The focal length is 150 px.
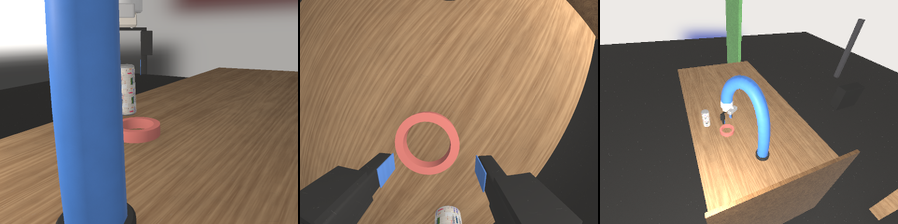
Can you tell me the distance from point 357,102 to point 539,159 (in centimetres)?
38.4

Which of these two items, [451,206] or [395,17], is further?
[451,206]

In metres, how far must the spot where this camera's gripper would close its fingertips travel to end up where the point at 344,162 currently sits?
0.260

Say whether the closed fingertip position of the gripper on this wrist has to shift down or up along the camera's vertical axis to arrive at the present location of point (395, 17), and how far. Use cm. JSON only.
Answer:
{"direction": "up", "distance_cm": 22.1}

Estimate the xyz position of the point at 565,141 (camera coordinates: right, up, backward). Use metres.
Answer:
(1.061, -0.270, -1.010)

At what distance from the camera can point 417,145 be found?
244 millimetres

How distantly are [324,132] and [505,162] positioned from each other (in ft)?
1.265

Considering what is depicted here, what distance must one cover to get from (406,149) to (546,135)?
0.279m

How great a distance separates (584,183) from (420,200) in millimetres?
2059

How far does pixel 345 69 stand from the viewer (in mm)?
228

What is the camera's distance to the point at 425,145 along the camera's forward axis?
0.245m

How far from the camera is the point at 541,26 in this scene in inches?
9.30

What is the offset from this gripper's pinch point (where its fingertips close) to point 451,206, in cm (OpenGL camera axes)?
(1.8, -15.1, -14.4)

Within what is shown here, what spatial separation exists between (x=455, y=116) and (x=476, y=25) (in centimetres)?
17.1

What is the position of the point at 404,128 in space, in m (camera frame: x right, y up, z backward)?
(-0.069, -0.025, -0.217)

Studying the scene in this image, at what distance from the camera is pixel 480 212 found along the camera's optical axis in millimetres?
261

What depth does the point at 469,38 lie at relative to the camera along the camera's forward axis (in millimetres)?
234

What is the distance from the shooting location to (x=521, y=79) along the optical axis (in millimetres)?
243

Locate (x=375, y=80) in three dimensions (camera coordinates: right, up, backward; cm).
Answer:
(-13.2, 5.6, -23.2)

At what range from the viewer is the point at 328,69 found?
0.738 feet

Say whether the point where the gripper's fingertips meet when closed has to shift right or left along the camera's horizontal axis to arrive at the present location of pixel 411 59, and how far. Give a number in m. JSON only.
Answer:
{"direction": "left", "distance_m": 0.053}

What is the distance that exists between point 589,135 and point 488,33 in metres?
1.687

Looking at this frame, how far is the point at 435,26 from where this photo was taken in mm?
230
